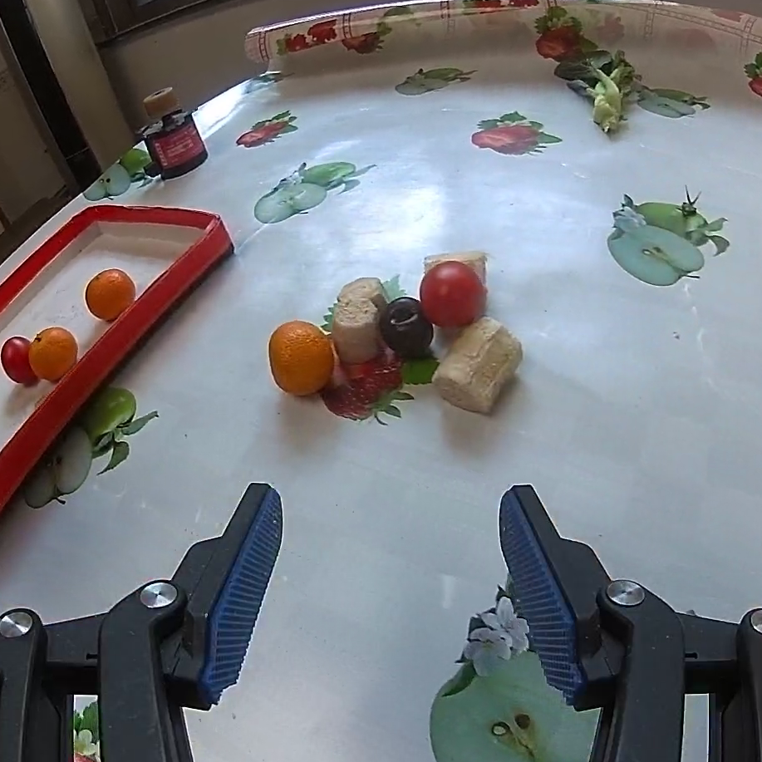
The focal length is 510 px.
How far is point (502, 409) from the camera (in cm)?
22.0
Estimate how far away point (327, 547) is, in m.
0.19
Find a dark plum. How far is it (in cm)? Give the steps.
Pixel: (405, 328)
Endpoints: (390, 302), (423, 358)
Size in pixels = √((423 - 390)² + (358 - 302)²) = 65 px
True size ≈ 3.1 cm
Depth = focal length · true size / size in pixels = 510 · 3.1 / 65 = 24.3 cm
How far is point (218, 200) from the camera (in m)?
0.41
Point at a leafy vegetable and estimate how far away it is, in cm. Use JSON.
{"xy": [607, 83], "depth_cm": 38.3}
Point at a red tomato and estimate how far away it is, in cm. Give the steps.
Pixel: (454, 292)
Endpoints: (453, 260), (453, 330)
Size in pixels = 330 - 260 = 70 px
True size ≈ 3.1 cm
Depth = focal length · true size / size in pixels = 510 · 3.1 / 70 = 22.6 cm
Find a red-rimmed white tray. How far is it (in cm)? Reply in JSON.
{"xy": [175, 291], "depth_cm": 30.4}
